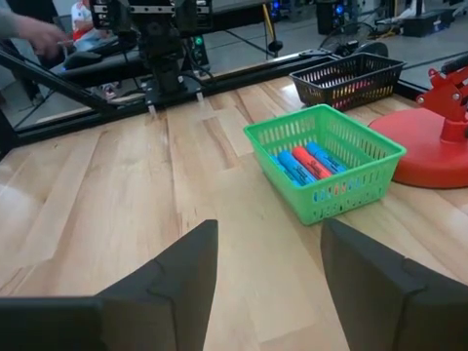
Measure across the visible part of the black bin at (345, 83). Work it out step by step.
True size ≈ 16.6 cm
Edges: (300, 96), (402, 67)
Size in the image = sqrt((402 - 300)^2 + (96 - 67)^2) = 106 px
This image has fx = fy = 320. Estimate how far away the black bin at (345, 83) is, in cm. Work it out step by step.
Distance = focal length * true size / size in the image = 320 * 16.6 / 106 = 50.1 cm
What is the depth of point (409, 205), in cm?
30.4
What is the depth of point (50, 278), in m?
0.314
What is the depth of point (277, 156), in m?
0.404
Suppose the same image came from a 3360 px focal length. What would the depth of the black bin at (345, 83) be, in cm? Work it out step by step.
Distance = focal length * true size / size in the image = 3360 * 16.6 / 106 = 526.2 cm
